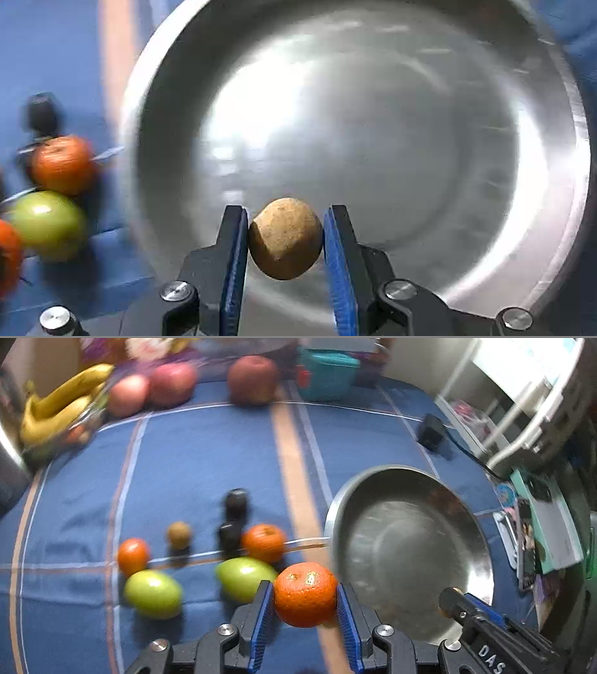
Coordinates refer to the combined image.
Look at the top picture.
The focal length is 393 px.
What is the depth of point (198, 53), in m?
0.219
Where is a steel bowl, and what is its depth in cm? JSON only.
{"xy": [559, 74], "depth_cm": 16.5}
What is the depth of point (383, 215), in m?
0.184
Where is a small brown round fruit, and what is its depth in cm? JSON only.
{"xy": [287, 247], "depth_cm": 10.8}
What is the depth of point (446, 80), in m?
0.206
